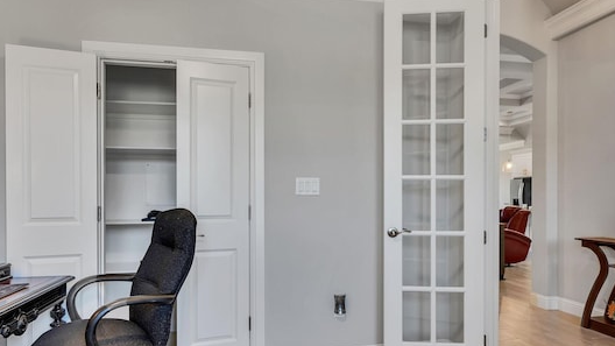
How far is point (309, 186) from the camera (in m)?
2.566
